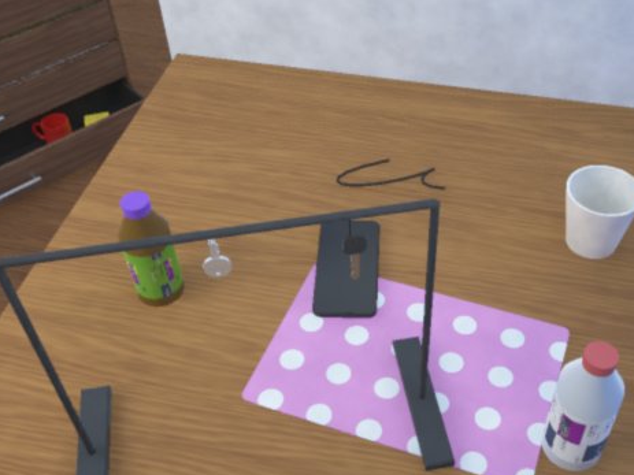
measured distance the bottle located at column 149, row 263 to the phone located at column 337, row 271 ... 22.0 cm
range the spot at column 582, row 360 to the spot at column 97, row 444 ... 48.4 cm
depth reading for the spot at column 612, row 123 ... 117.0 cm
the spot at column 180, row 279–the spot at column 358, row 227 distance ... 23.1 cm
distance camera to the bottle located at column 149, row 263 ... 92.1 cm
